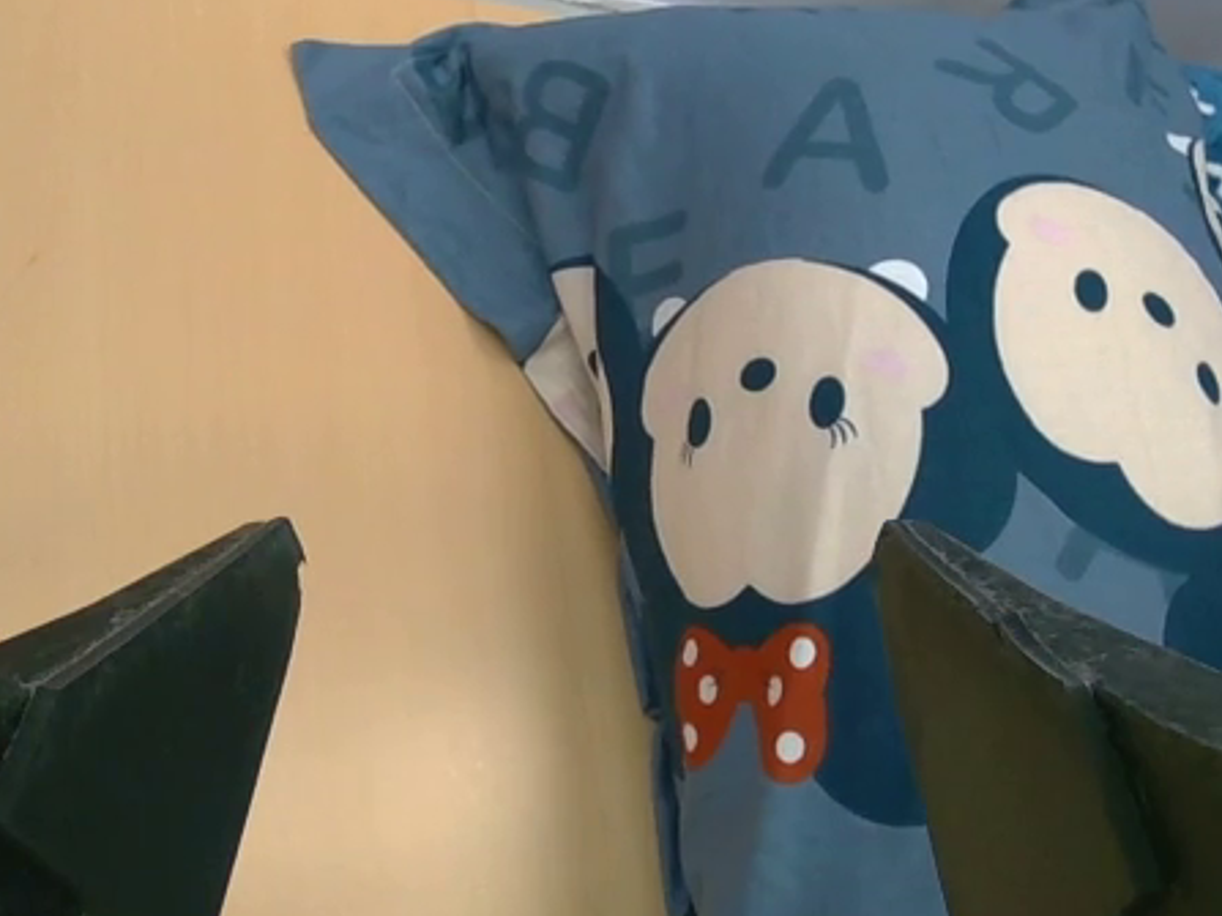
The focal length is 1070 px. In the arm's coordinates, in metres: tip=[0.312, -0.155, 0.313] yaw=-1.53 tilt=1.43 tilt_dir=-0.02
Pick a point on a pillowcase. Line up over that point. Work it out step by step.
Pillowcase: at (977, 165)
Where the gripper would land: (288, 857)
Error right in the picture ≈ 0.202 m
Error up in the picture ≈ 0.239 m
Picture right, in the arm's axes = (cos(yaw), sin(yaw)) = (cos(-1.53), sin(-1.53)) = (0.041, -0.999)
Picture up, in the arm's axes = (-sin(yaw), cos(yaw)) = (0.999, 0.041)
Move = error right × picture right + error up × picture up = 0.202 × (0.041, -0.999) + 0.239 × (0.999, 0.041) = (0.247, -0.192) m
Target = tip + move = (0.312, -0.155) + (0.247, -0.192) = (0.559, -0.347) m
Distance to move = √(0.247² + (-0.192)²) = 0.313 m
Lined up before moving (within 0.02 m)? 0.313 ≥ 0.02, so no
